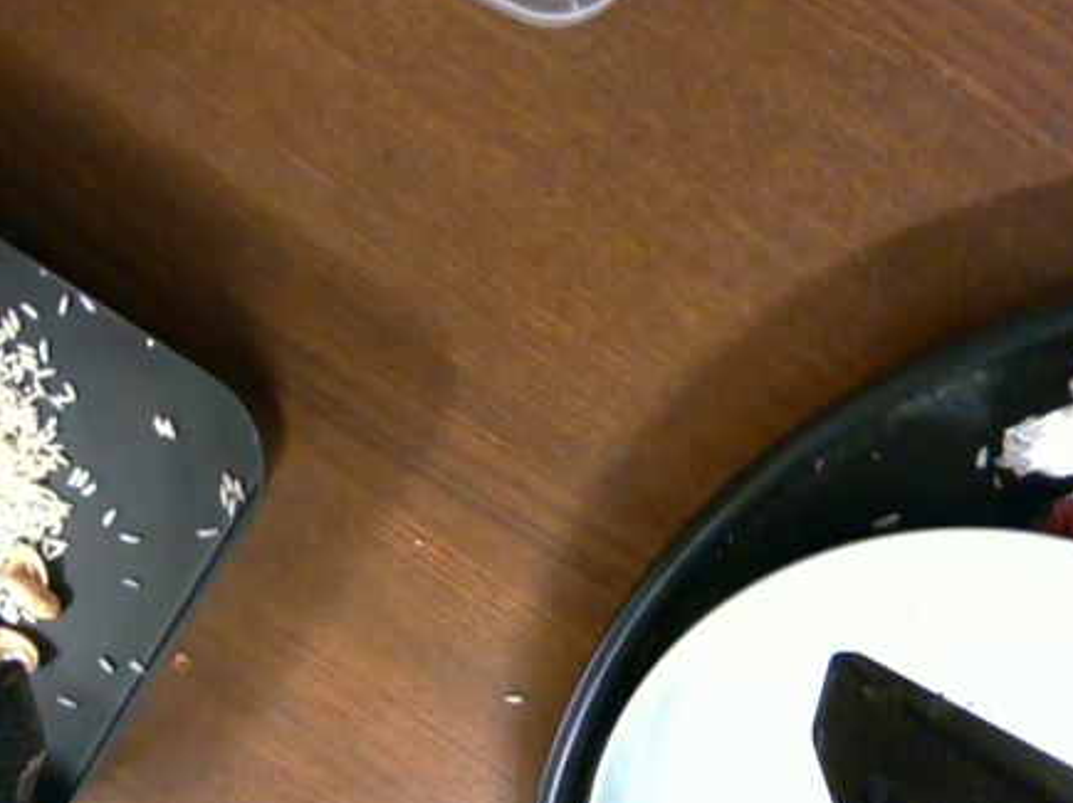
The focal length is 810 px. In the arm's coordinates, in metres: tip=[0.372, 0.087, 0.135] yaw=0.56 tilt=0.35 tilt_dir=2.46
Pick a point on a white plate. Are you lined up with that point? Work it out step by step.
White plate: at (1034, 626)
Going straight down, the gripper lands at: (489, 473)
Offset right in the picture ≈ 0.151 m
Offset up in the picture ≈ -0.037 m
Picture right, in the arm's axes = (cos(yaw), sin(yaw)) = (cos(0.56), sin(0.56)) = (0.847, 0.531)
Picture up, in the arm's axes = (-sin(yaw), cos(yaw)) = (-0.531, 0.847)
Move = offset right * picture right + offset up * picture up = 0.151 * (0.847, 0.531) + (-0.037) * (-0.531, 0.847) = (0.148, 0.049) m
New position = tip + move = (0.372, 0.087) + (0.148, 0.049) = (0.520, 0.136) m
Length of the move = sqrt(0.148^2 + 0.049^2) = 0.156 m
Lined up (within 0.02 m)? 0.156 >= 0.02, so no
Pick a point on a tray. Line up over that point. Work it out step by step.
Tray: at (881, 463)
Going straight down, the gripper lands at: (489, 473)
Offset right in the picture ≈ 0.107 m
Offset up in the picture ≈ 0.007 m
Picture right, in the arm's axes = (cos(yaw), sin(yaw)) = (cos(0.56), sin(0.56)) = (0.847, 0.531)
Picture up, in the arm's axes = (-sin(yaw), cos(yaw)) = (-0.531, 0.847)
Move = offset right * picture right + offset up * picture up = 0.107 * (0.847, 0.531) + 0.007 * (-0.531, 0.847) = (0.087, 0.063) m
New position = tip + move = (0.372, 0.087) + (0.087, 0.063) = (0.459, 0.150) m
Length of the move = sqrt(0.087^2 + 0.063^2) = 0.107 m
Lined up before moving (within 0.02 m)? 0.107 >= 0.02, so no
